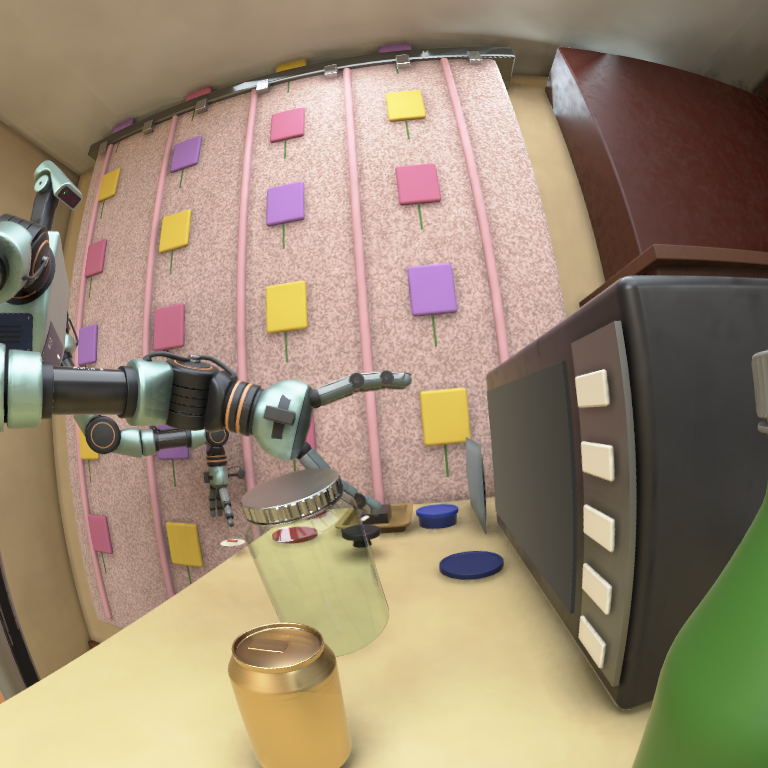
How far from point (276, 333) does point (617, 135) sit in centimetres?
132.0

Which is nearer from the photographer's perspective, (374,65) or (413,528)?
(413,528)

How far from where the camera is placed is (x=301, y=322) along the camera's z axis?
111.9cm

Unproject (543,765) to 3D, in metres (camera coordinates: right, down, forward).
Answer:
(0.105, 0.251, 0.159)

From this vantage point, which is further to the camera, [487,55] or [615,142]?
[487,55]

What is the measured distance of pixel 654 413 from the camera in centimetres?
20.0

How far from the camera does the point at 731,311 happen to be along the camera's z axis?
197mm

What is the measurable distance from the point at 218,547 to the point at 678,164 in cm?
202.5

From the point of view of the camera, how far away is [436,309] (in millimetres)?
1082

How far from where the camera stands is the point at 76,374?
0.974 feet

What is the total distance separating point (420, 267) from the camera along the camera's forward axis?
1096 millimetres

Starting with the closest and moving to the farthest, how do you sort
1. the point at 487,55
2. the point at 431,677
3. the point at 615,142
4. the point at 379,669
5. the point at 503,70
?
the point at 431,677
the point at 379,669
the point at 615,142
the point at 487,55
the point at 503,70

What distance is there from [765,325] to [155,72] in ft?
6.44

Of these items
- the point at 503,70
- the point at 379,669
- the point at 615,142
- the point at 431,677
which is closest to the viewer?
the point at 431,677

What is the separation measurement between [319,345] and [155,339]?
582mm

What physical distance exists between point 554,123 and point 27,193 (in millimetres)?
2460

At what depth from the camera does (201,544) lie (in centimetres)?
111.5

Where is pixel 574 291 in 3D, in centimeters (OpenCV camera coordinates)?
(66.7, -32.4, 125.4)

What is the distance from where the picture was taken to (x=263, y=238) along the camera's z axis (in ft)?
3.85

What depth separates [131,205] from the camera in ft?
4.12

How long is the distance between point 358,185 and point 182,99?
41.67 inches

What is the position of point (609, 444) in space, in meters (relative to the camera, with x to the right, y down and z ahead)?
(0.153, 0.041, 0.237)
